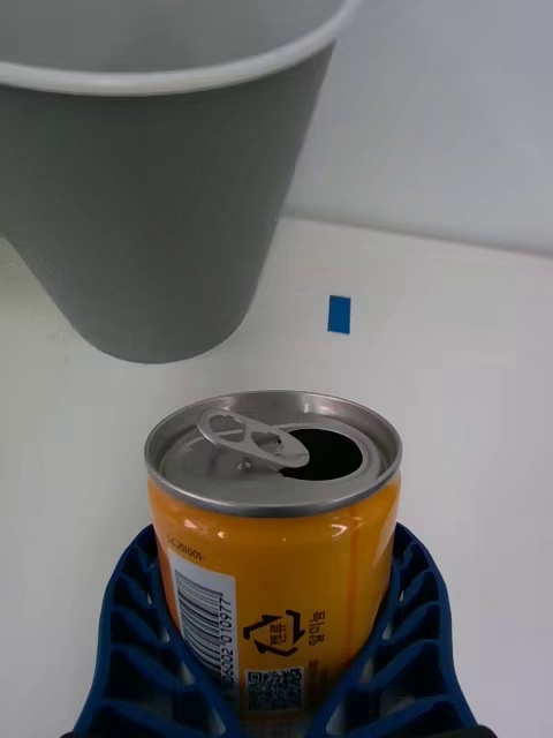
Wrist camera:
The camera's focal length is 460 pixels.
### In the actual world, the spot at pixel column 497, row 59 is how far from the spot at pixel column 383, row 87? Roughly is fine. Write numbers in words.
Seven centimetres

### Distance between the spot at pixel column 274, row 70 and the spot at pixel column 366, row 228 please
Roughly is fine. Write numbers in words.
Thirty-one centimetres

### Estimate the true distance between the spot at pixel column 330, row 331 and the spot at pixel column 404, row 469. Roughly is fine. Write numbers in words.
Thirteen centimetres

### How far into the scene is the spot at pixel column 404, row 469, counting from the camera? Roughly is fine. Write numbers in words.
Thirty-three centimetres

### Work out how much farther the spot at pixel column 330, row 331 lies from the camera than the spot at pixel column 274, row 70 does. Roughly is fine. Write numbers in words.
Twenty-three centimetres

